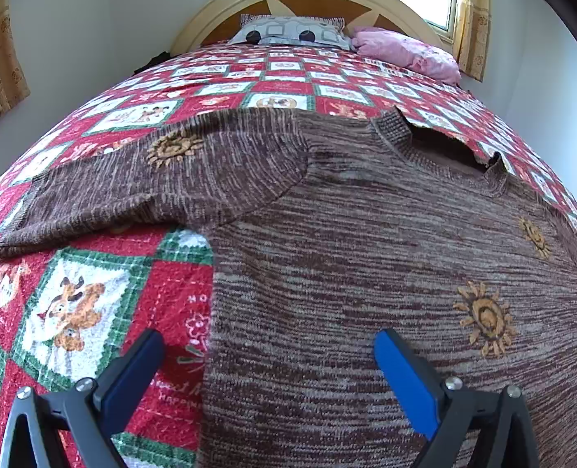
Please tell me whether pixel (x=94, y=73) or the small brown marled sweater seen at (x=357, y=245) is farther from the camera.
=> pixel (x=94, y=73)
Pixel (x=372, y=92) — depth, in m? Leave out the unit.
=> 0.410
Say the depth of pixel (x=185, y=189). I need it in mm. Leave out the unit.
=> 166
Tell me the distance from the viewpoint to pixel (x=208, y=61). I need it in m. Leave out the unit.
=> 0.617
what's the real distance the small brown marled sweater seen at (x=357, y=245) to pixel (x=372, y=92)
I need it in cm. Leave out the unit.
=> 40.8
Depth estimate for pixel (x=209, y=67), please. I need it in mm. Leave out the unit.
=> 550
